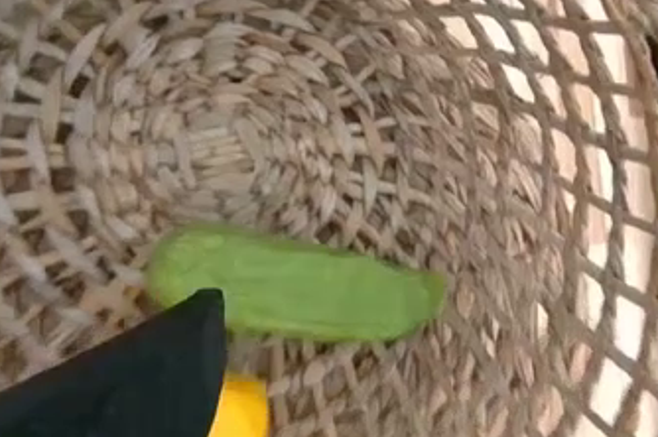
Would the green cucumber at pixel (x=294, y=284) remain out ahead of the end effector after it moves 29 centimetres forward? no
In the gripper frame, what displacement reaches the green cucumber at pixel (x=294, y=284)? You'd move 2.2 inches to the left, 2.6 inches down and 5.5 inches forward.
